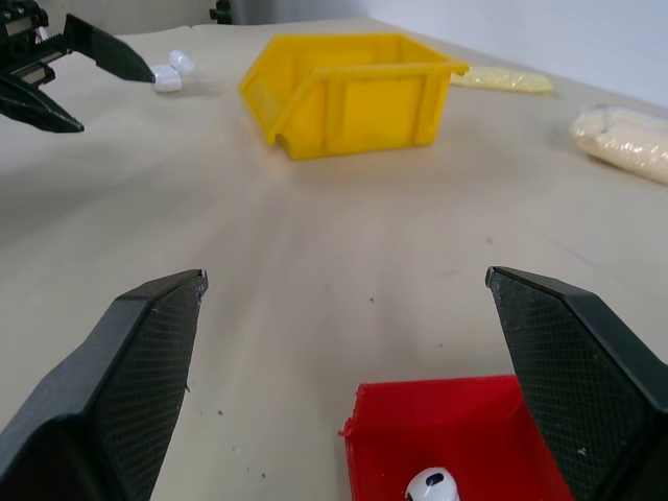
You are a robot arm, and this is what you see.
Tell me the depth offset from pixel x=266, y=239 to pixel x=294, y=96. 4.5 cm.
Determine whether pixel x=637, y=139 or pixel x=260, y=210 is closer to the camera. Pixel x=260, y=210.
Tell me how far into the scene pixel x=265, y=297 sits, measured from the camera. 24.0 cm.
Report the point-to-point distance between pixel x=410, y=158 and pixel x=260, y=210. 16.9 cm.
